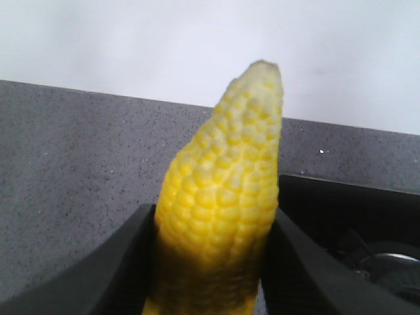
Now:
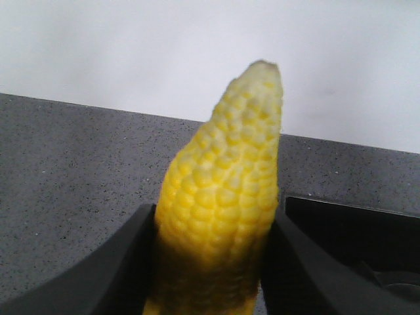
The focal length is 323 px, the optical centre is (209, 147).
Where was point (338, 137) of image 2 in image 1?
[330, 119]
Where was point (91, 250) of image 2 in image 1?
[92, 226]
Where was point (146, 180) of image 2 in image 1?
[145, 161]
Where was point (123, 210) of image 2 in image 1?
[122, 189]
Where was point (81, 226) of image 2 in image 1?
[82, 204]
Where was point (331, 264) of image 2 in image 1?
on the gripper
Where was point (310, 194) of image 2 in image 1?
[302, 172]
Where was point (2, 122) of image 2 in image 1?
[4, 107]
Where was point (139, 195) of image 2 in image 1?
[138, 175]
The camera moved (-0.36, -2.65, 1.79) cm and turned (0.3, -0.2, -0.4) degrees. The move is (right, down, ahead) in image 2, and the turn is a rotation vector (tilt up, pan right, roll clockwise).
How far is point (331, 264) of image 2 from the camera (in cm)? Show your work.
Same point in image 1: it moves with the camera, so can't triangulate
Depth ≈ 7.9 cm
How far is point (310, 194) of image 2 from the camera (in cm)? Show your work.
Same point in image 1: (302, 172)
Lens distortion: small
Corrected for the turn = (302, 172) rotated by (-0.3, 0.2, 0.4) degrees = (303, 174)
Shift in y = 174 - 194 = -20 px
Pixels from centre = 174 - 147 = 27 px
Depth = (focal length · move down - pixels from centre · move ahead) / shift = (323 · (-2.65) - 27 · 1.79) / (-20) = (-855.95 - 48.33) / (-20) = -904.28 / (-20) = 45.2 cm
